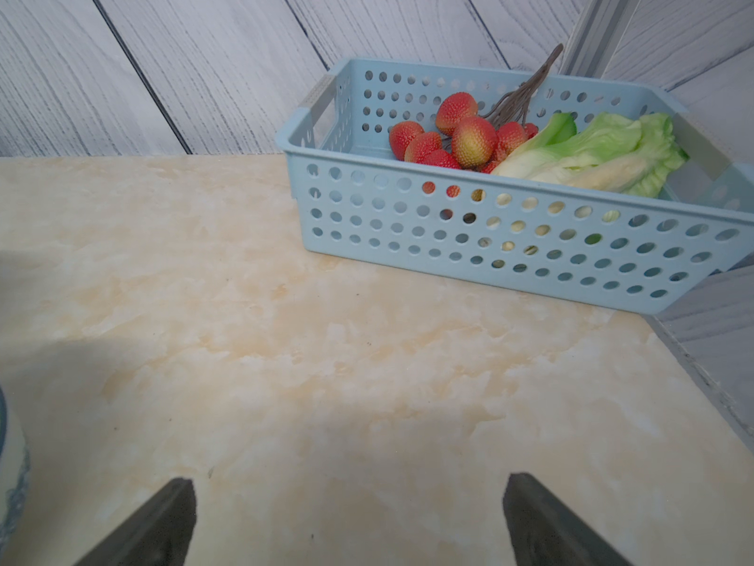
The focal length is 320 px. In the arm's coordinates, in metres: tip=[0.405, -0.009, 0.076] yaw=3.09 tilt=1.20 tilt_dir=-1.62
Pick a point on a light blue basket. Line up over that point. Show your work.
Light blue basket: pixel (533, 235)
Where the gripper would land: (344, 518)
Gap right in the picture ≈ 0.114 m
Gap up in the picture ≈ 0.131 m
Picture right, in the arm's axes = (cos(yaw), sin(yaw)) = (cos(3.09), sin(3.09)) = (-0.999, 0.052)
Picture up, in the arm's axes = (-sin(yaw), cos(yaw)) = (-0.052, -0.999)
Move = gap right * picture right + gap up * picture up = 0.114 * (-0.999, 0.052) + 0.131 * (-0.052, -0.999) = (-0.121, -0.125) m
Target = tip + move = (0.405, -0.009) + (-0.121, -0.125) = (0.284, -0.134) m
Length of the move = sqrt((-0.121)^2 + (-0.125)^2) = 0.174 m
Lined up to begin with (within 0.02 m)? 0.174 >= 0.02, so no
